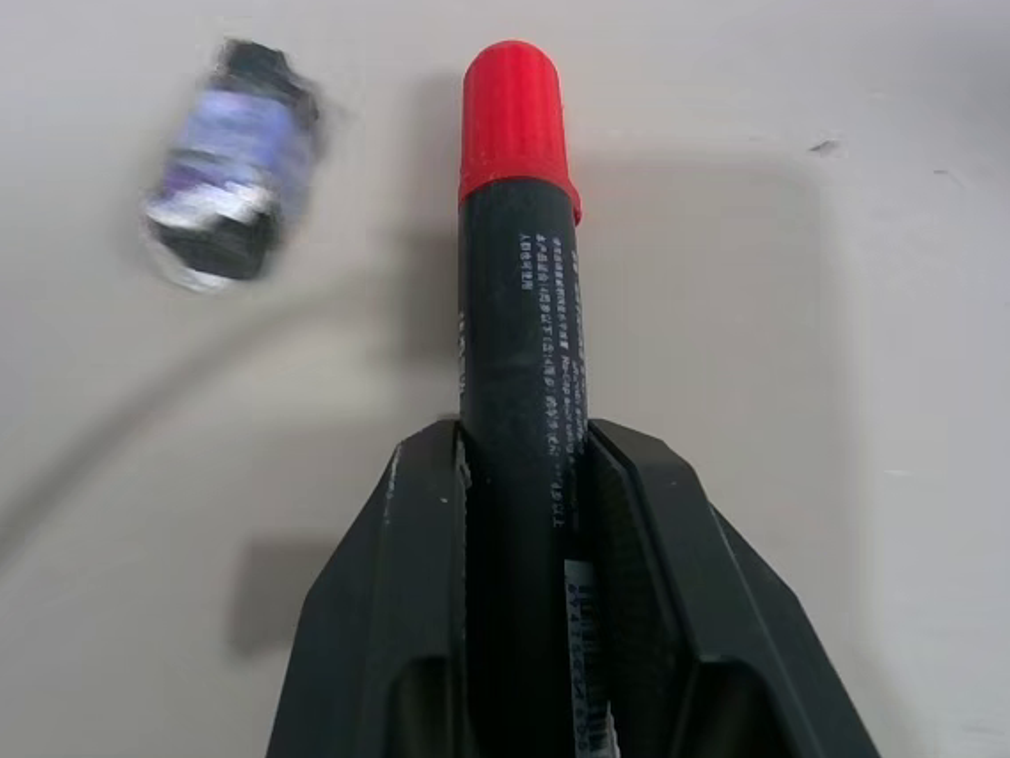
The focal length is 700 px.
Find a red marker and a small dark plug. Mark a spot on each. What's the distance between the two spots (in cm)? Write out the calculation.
Red marker: pixel (515, 315), depth ≈ 9.5 cm
Small dark plug: pixel (233, 162), depth ≈ 10.6 cm
Difference across the image ≈ 4.9 cm
Depth difference = 10.6 - 9.5 = 1.1 cm
Distance = sqrt(difference across the image^2 + depth difference^2) = sqrt(4.9^2 + 1.1^2) = 5.0 cm
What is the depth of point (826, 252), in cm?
11.7
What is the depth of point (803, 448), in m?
0.11
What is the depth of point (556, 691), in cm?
7.9
